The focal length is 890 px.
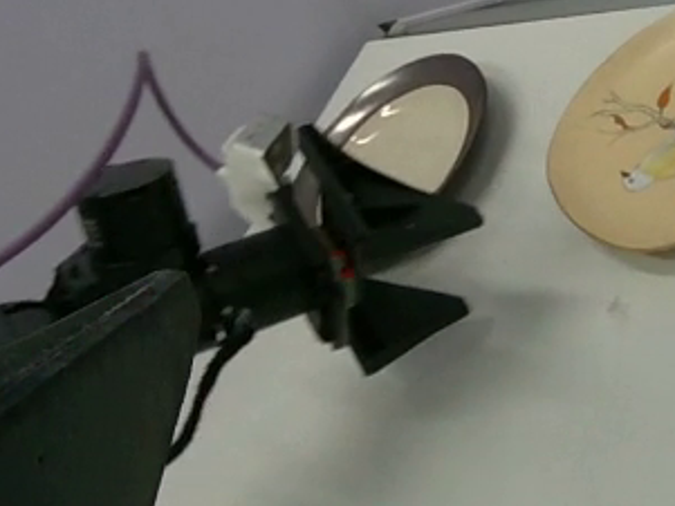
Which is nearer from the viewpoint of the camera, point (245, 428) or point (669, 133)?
point (669, 133)

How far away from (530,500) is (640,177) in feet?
0.694

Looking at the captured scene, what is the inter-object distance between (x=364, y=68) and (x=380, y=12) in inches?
3.34

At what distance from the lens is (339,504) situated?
1.955ft

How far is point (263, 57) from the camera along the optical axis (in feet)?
3.078

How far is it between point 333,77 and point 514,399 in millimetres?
546

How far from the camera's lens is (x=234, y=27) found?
0.916m

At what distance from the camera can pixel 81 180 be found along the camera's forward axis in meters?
0.856

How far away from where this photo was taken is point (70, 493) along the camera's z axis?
4.38 inches

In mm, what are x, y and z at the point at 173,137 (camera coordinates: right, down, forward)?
(-160, -116, 896)

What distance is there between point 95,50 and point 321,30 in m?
0.250

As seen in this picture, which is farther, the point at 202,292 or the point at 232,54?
the point at 232,54

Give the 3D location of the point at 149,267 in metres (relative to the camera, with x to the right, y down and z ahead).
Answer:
(-0.098, 0.006, 0.486)

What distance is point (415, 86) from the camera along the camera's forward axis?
79.9 cm

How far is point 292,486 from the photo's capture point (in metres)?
0.639

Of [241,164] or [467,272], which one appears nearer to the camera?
[241,164]

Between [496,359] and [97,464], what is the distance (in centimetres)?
46.7

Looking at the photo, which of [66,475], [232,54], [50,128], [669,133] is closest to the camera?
[66,475]

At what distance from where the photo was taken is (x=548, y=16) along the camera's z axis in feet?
2.463

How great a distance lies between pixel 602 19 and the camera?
0.685 m

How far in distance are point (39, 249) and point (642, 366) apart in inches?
22.42

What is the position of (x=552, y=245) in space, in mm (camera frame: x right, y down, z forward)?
(145, -5, 585)

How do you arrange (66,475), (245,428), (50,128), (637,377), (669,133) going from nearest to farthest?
1. (66,475)
2. (637,377)
3. (669,133)
4. (245,428)
5. (50,128)
